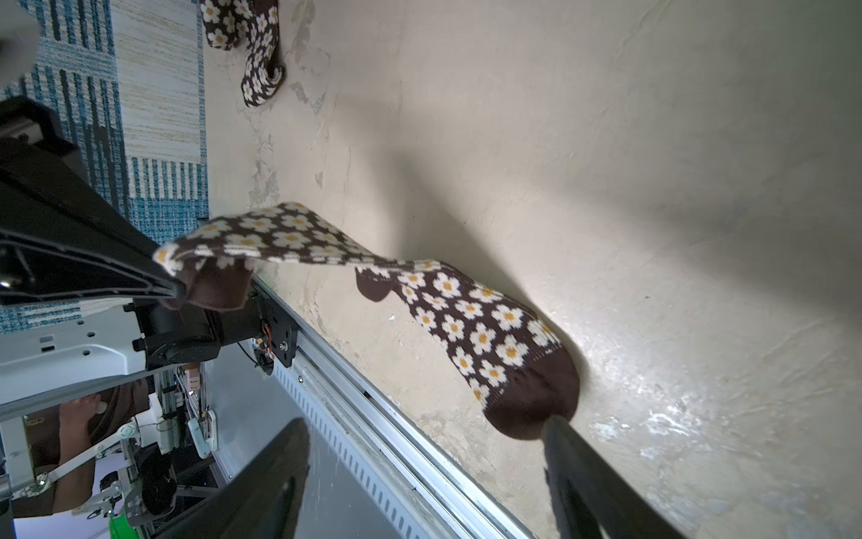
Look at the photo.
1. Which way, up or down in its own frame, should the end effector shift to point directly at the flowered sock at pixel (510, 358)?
down
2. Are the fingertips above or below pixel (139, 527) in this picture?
above
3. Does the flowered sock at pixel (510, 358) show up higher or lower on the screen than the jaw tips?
higher
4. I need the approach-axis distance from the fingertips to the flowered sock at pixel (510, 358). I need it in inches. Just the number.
3.9
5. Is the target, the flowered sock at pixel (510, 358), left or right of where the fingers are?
right
